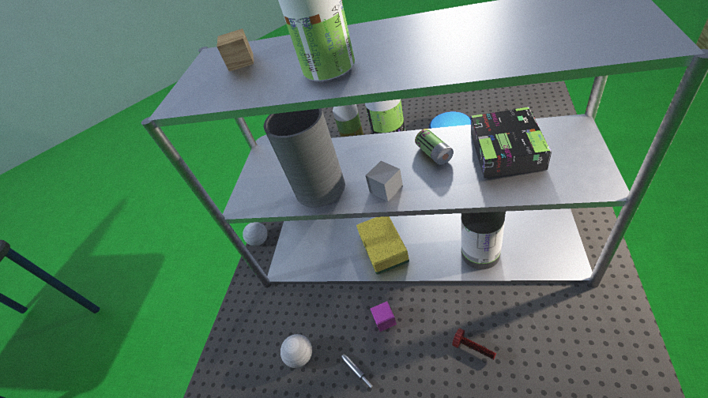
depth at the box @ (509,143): 0.445 meters.
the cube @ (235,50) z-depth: 0.411 meters.
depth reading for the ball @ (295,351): 0.497 meters.
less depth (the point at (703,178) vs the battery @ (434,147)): The battery @ (434,147).
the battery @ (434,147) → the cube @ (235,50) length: 0.257 meters.
